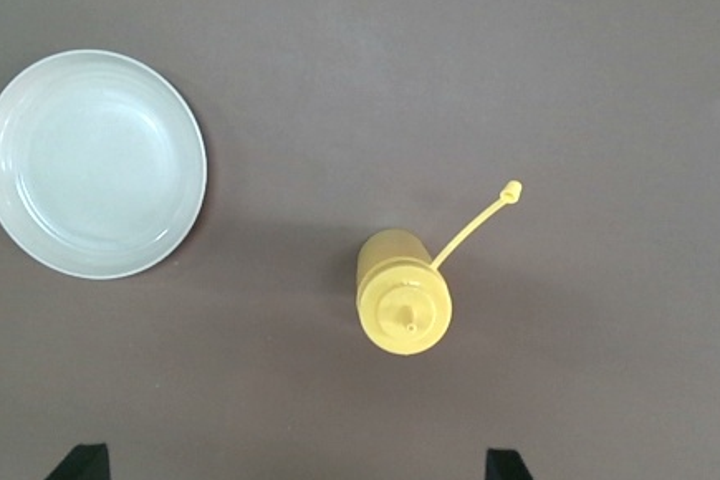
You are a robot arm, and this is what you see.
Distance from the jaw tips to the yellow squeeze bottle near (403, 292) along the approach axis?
Roughly 25.4 centimeters.

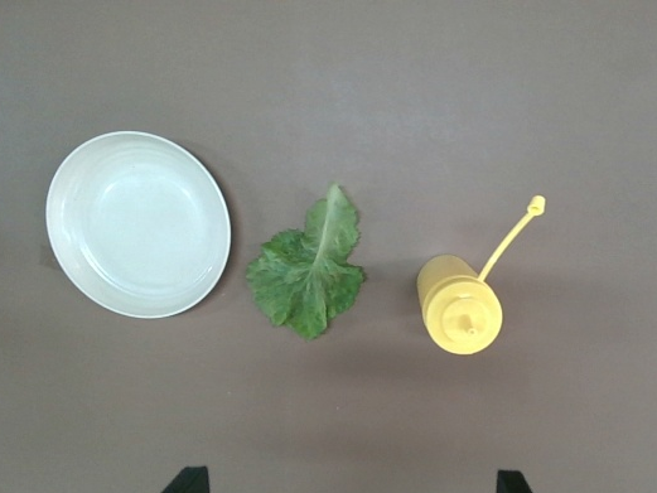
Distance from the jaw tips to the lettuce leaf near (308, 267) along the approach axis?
Roughly 38.0 centimeters.

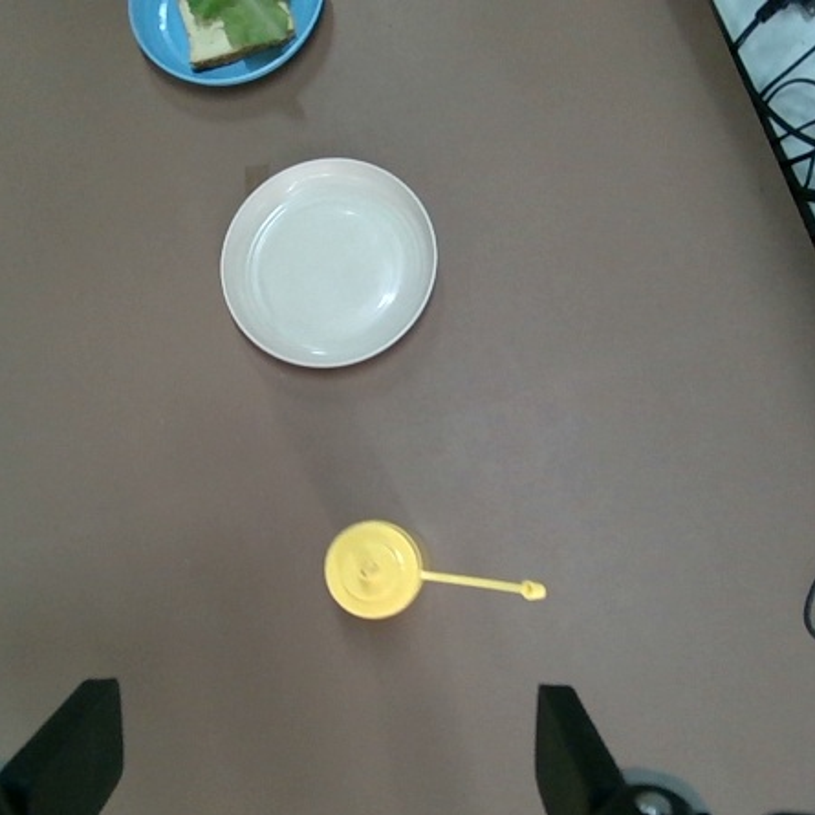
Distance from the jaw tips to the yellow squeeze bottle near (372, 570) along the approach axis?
Roughly 28.0 centimeters.

